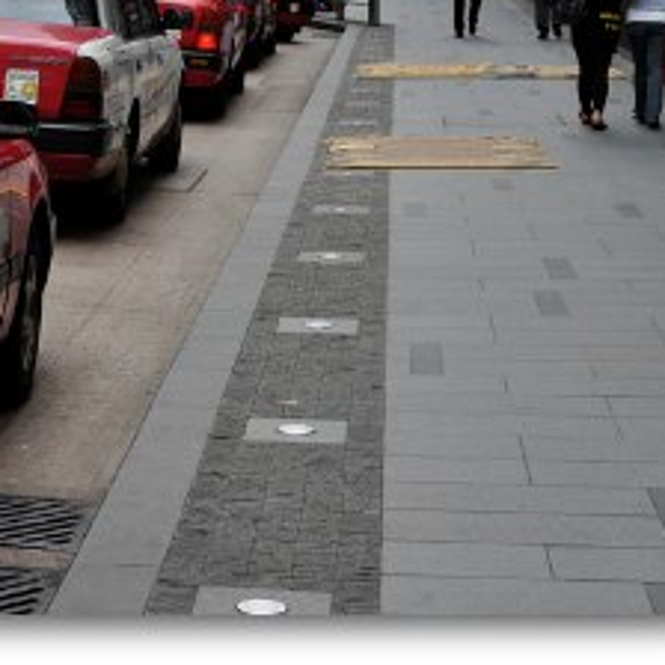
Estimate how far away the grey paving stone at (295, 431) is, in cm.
706.2
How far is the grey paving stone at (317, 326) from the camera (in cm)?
891.0
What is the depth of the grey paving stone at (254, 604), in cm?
525.8
